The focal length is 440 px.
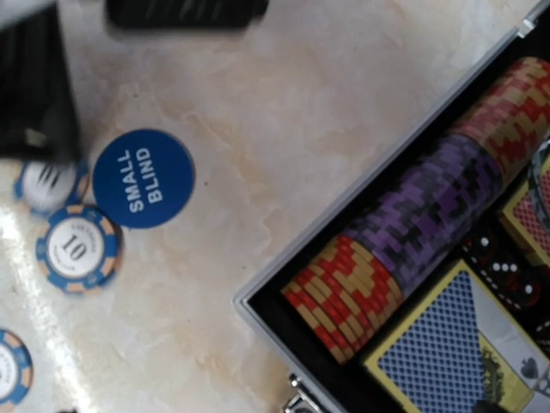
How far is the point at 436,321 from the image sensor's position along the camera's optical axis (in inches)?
7.00

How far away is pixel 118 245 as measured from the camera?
199 millimetres

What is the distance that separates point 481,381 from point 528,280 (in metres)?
0.05

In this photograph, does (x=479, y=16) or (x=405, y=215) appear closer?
(x=405, y=215)

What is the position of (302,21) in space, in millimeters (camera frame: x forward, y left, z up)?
(233, -18, 103)

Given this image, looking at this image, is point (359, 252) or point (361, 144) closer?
point (359, 252)

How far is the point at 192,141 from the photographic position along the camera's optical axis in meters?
0.21

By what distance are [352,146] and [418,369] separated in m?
0.11

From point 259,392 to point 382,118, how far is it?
0.490 feet

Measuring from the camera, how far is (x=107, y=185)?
0.20 m

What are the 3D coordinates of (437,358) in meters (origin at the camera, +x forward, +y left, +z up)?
(0.174, -0.071, -0.064)

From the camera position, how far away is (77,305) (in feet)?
0.63

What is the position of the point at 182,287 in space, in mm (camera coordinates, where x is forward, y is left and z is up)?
(198, 41, -37)

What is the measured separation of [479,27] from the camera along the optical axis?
0.796 feet

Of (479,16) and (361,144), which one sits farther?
(479,16)

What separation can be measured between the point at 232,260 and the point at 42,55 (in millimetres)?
119

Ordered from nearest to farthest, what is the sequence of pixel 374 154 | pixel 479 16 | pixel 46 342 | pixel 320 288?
1. pixel 320 288
2. pixel 46 342
3. pixel 374 154
4. pixel 479 16

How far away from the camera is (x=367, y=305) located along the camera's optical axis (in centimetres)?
15.9

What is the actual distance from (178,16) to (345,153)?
12.3 centimetres

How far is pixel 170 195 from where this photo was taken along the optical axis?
205 mm

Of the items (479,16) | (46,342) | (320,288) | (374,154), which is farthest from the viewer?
(479,16)

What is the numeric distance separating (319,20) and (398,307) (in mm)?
159

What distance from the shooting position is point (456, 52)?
9.32 inches
